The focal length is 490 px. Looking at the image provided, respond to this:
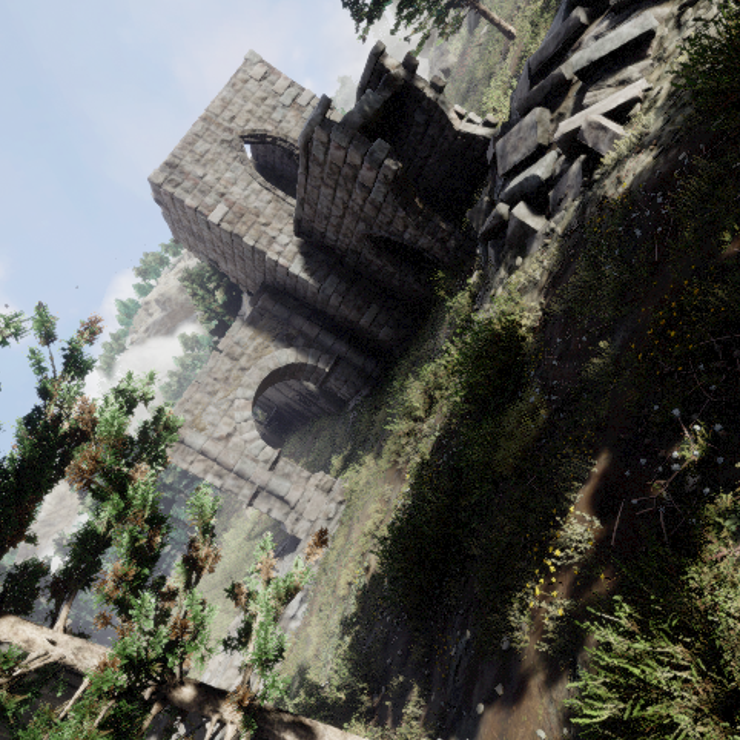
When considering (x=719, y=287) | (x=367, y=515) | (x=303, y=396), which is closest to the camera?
(x=719, y=287)

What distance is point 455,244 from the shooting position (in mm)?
12450

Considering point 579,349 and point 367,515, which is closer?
point 579,349

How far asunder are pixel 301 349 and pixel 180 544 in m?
43.8

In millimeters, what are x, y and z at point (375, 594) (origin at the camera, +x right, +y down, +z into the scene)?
(116, 4409, 9381)

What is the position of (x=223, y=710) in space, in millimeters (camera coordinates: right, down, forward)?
(-1559, 3639, 5147)

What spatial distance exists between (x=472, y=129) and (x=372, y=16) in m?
7.17

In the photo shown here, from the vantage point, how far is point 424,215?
483 inches

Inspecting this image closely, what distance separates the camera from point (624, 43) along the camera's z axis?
667cm

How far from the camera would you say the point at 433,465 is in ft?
28.4

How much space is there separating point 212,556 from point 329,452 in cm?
1880

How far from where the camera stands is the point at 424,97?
13.3 metres

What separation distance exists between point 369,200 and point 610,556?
11.1m

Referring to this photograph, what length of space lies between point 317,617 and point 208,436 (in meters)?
7.13

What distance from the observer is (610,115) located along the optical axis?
6494 mm

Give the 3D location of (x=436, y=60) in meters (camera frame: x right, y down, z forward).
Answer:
(9.09, -41.14, 67.60)

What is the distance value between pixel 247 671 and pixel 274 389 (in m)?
26.6

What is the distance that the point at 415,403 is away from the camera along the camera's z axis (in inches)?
460

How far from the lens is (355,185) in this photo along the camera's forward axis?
12.5m

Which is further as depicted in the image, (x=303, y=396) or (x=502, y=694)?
(x=303, y=396)

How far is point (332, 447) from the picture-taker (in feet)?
77.1

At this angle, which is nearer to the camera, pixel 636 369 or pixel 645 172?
pixel 636 369

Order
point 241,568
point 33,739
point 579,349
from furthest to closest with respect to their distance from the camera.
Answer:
point 241,568, point 579,349, point 33,739
